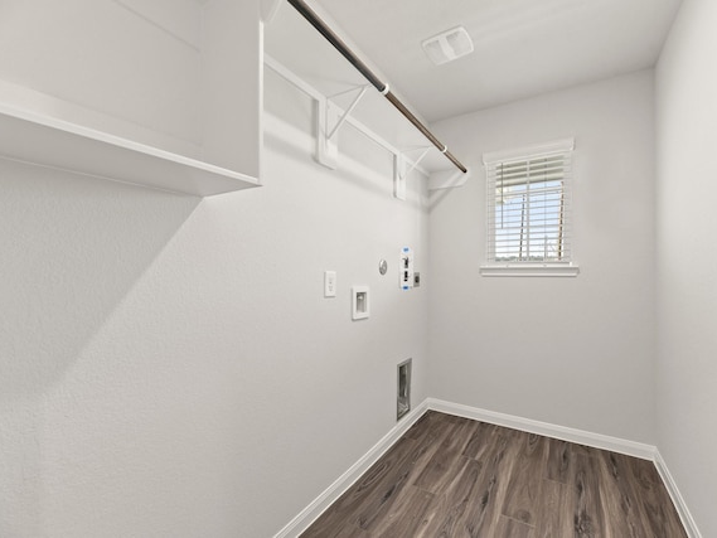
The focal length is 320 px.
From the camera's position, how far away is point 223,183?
93 cm

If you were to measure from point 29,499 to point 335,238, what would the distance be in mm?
1323

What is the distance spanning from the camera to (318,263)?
1605 mm

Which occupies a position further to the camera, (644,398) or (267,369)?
(644,398)

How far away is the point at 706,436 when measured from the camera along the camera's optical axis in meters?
1.24

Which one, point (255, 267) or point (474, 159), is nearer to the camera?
point (255, 267)

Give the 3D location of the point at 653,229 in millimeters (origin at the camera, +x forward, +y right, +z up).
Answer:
(1964, 1893, 250)

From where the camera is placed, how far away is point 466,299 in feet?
8.63

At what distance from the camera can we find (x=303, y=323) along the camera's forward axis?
1.52 meters

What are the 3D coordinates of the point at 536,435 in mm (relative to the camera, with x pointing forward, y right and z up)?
(2308, 1314, -1224)

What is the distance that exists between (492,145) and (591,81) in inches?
28.9

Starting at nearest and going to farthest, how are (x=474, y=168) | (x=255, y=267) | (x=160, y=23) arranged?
1. (x=160, y=23)
2. (x=255, y=267)
3. (x=474, y=168)

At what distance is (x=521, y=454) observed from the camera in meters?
2.07

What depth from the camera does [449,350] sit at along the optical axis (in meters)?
2.71

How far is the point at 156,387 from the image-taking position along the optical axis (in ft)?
3.26

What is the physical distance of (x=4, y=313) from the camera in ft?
2.42

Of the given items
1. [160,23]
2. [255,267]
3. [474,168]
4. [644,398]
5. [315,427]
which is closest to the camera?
[160,23]

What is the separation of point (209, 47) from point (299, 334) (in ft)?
3.64

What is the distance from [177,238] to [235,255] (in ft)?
0.71

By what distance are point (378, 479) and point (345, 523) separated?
0.37 meters

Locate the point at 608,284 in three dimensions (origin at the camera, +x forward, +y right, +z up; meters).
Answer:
(2.10, 1.70, -0.10)

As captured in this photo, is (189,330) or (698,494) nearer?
(189,330)

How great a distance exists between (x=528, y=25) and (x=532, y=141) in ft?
2.81
